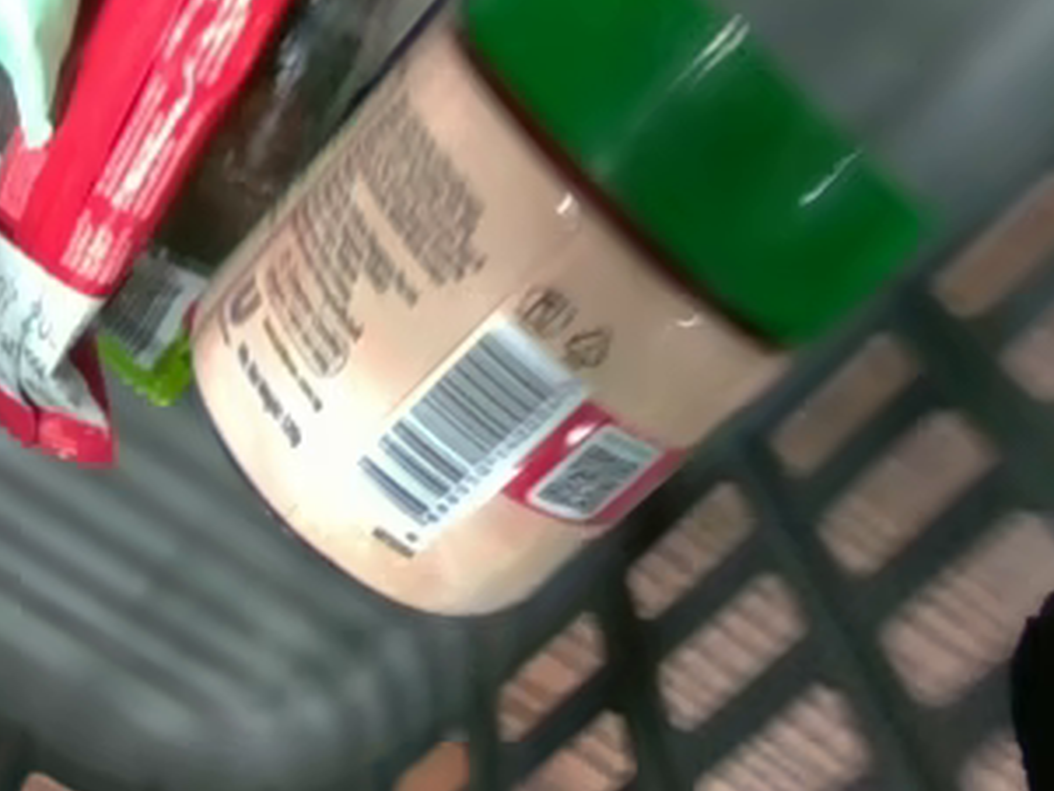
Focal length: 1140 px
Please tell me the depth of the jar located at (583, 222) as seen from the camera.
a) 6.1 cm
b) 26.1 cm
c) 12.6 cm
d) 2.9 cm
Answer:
c) 12.6 cm
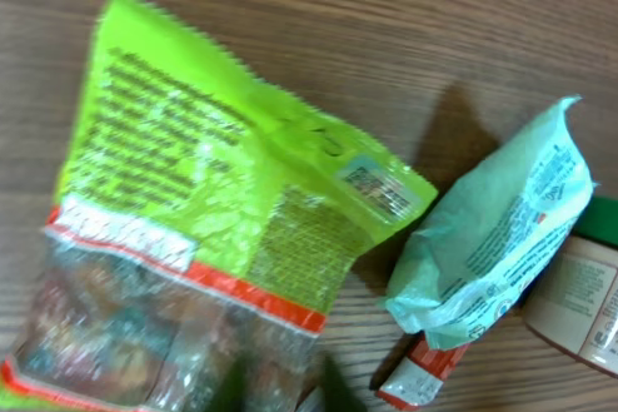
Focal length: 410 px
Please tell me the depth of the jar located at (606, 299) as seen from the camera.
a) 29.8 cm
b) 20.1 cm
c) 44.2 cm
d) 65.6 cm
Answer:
b) 20.1 cm
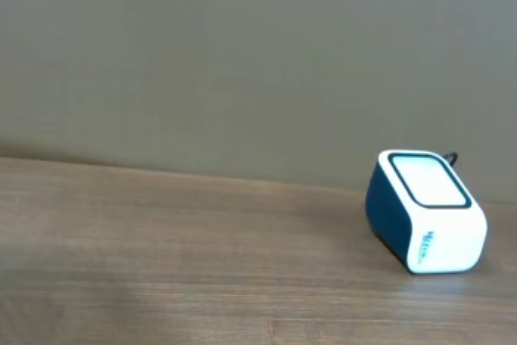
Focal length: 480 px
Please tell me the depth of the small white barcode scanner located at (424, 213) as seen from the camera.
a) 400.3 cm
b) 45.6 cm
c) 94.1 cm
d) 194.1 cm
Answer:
b) 45.6 cm
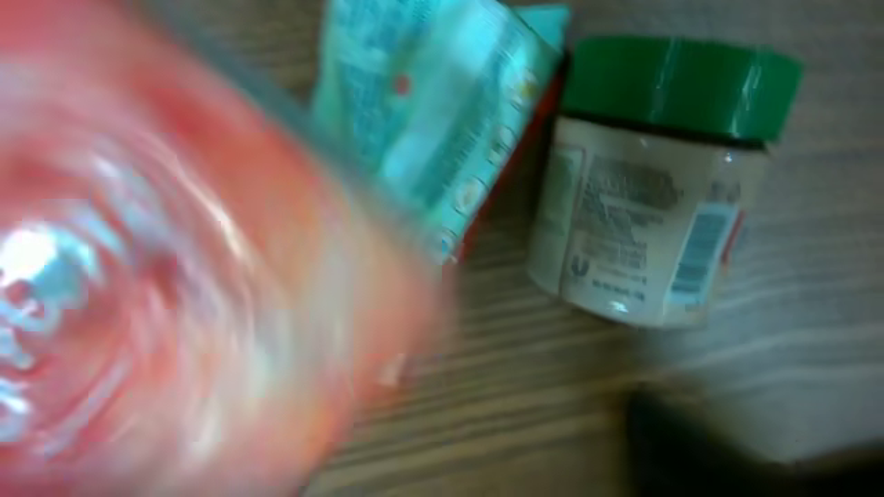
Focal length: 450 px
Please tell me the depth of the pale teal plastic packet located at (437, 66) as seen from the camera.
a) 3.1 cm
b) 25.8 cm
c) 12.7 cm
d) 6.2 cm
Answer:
c) 12.7 cm
